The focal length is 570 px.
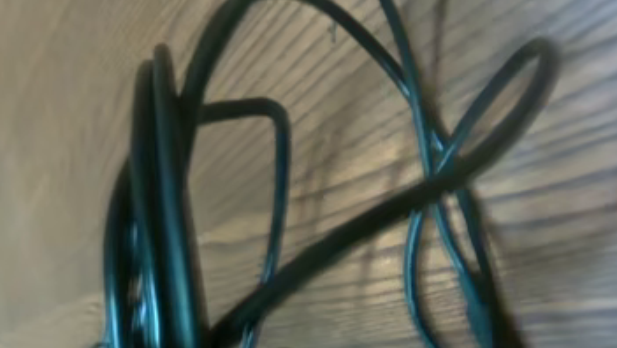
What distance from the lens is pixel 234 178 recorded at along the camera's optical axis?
29.6cm

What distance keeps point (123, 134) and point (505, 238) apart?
0.863 feet

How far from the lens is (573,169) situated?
7.14 inches

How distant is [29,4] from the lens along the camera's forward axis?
0.473 meters

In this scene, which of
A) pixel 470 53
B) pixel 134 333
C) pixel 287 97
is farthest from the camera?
pixel 287 97

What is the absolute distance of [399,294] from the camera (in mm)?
232

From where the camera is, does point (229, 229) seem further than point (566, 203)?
Yes

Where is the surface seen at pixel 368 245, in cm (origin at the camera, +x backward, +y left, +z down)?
(-24.0, -2.3, 2.9)

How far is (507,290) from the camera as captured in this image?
20.2 cm

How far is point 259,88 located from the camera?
10.68 inches

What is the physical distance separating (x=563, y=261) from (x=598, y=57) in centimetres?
6.1

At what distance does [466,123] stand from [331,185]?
0.220 ft

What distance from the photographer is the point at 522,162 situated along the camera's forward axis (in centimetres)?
19.1

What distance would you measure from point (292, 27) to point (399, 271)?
0.366 feet

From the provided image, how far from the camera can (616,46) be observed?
0.555 ft

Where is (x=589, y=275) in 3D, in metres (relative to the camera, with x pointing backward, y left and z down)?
(-0.183, -0.080, 0.029)

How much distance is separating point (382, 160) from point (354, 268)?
0.049m

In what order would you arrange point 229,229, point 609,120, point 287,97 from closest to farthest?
point 609,120 → point 287,97 → point 229,229

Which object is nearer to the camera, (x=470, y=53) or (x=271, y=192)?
(x=470, y=53)

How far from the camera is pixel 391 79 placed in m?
0.220

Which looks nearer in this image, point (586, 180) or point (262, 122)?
point (586, 180)

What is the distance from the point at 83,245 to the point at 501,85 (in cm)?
37.4

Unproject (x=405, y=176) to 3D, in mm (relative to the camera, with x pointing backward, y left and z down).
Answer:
(-222, -35, 1)
